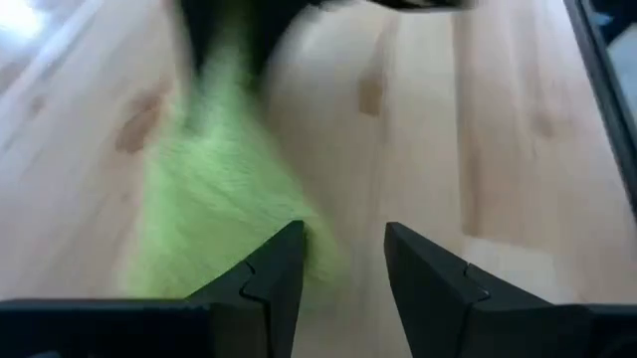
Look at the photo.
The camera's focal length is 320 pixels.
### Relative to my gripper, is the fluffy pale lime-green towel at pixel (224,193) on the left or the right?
left

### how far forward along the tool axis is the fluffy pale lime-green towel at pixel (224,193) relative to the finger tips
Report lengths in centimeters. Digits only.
3.0

